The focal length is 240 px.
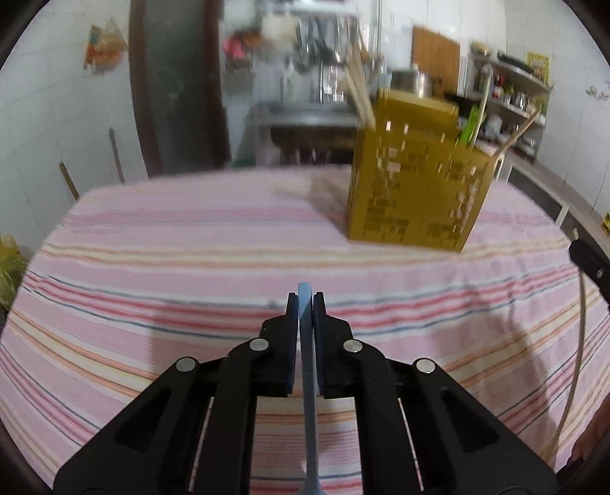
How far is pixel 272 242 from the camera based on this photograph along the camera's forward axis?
257 mm

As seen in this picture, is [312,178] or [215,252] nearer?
[215,252]

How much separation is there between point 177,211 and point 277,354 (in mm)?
292

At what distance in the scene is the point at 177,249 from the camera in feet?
0.791

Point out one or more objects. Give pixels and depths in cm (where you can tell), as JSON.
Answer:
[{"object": "light blue spoon", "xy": [308, 381]}, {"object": "yellow perforated utensil holder", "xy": [416, 190], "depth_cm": 21.5}, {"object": "green utensil", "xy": [471, 125], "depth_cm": 20.7}, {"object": "striped tablecloth", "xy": [191, 266], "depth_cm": 22.3}]

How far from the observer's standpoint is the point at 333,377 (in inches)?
2.53

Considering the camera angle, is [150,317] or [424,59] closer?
[150,317]

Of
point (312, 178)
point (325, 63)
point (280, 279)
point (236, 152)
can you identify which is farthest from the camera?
point (236, 152)

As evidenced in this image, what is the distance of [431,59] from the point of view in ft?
3.543

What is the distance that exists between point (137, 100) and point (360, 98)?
5.491 ft

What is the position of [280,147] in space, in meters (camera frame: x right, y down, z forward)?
(-0.112, -0.437, 1.021)

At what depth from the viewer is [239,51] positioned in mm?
974

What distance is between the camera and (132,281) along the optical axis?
201 mm

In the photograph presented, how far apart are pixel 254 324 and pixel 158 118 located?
1638mm

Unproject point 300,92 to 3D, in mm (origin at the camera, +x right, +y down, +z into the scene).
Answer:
(-24, -881, 1182)

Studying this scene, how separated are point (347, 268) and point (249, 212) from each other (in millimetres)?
147

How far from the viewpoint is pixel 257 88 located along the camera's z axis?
1179 millimetres

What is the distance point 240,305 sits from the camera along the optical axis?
19.4cm
